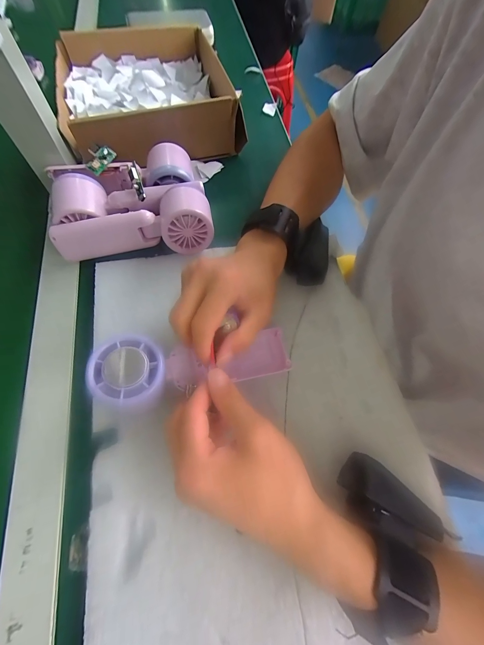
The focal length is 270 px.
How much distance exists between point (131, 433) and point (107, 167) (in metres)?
0.289

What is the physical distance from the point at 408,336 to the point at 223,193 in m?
0.294

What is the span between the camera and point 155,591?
0.193 metres

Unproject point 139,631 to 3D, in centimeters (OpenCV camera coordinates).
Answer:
(-6.8, 20.7, 18.3)

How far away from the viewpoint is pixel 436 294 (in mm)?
228

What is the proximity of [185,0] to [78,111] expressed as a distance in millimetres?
585

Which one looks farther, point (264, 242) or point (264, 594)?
point (264, 242)

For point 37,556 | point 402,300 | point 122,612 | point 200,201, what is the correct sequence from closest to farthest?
1. point 122,612
2. point 37,556
3. point 402,300
4. point 200,201

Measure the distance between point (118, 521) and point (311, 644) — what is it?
0.517ft

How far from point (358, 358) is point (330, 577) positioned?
0.581ft

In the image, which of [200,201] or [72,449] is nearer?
[72,449]

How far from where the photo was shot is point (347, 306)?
0.296 metres

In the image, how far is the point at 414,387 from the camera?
0.909 feet

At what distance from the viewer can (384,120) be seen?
0.274 metres

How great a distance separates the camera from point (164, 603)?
190 millimetres

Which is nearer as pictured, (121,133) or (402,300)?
(402,300)

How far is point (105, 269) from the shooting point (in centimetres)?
29.9

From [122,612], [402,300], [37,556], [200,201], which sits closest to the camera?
[122,612]

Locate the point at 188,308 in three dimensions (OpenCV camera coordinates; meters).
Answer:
(-0.041, -0.011, 0.207)

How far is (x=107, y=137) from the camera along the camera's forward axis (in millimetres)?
328

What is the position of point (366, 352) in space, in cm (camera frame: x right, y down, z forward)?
(12.7, 3.0, 28.0)

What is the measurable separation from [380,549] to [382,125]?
362 millimetres

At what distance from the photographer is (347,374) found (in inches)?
10.64
